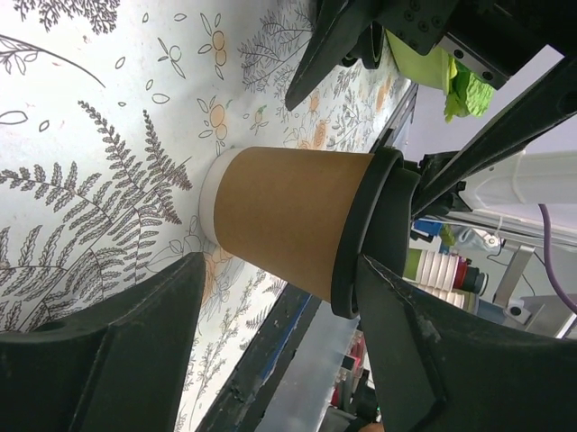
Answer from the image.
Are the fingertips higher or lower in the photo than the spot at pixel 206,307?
higher
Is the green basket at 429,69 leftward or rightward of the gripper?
right
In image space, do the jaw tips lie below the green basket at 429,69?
yes
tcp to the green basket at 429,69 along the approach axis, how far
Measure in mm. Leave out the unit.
379
